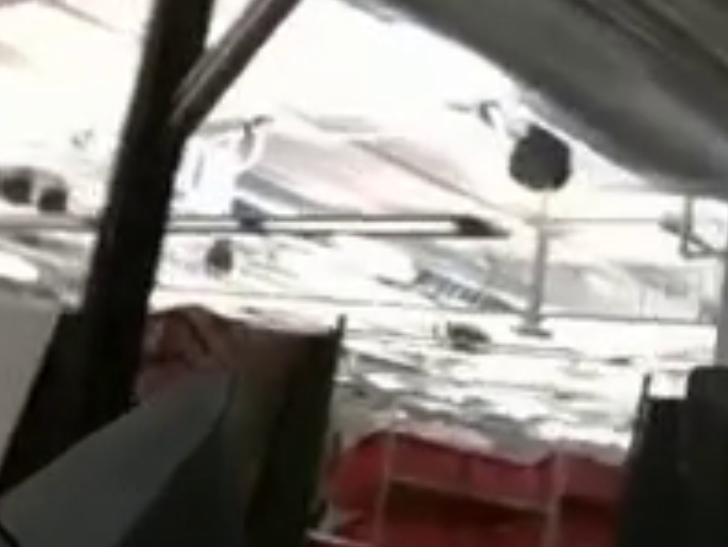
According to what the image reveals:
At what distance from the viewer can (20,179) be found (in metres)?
5.036

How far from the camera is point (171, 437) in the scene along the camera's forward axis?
8.7 centimetres

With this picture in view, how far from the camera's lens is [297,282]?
5.350 meters

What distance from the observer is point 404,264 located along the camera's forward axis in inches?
207.36

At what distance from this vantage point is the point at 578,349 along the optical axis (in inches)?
204.88

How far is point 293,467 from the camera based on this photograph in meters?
3.000

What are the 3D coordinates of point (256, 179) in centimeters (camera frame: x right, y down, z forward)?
(-47.8, -42.4, 533.9)

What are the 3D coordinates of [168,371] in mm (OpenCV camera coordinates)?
(-545, 269, 3351)

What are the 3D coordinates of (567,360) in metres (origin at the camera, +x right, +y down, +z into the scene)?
(0.882, 0.372, 5.232)

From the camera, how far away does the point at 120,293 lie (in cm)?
73.2

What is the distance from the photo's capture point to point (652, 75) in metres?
3.838

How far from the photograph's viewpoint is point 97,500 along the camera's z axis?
0.077 m
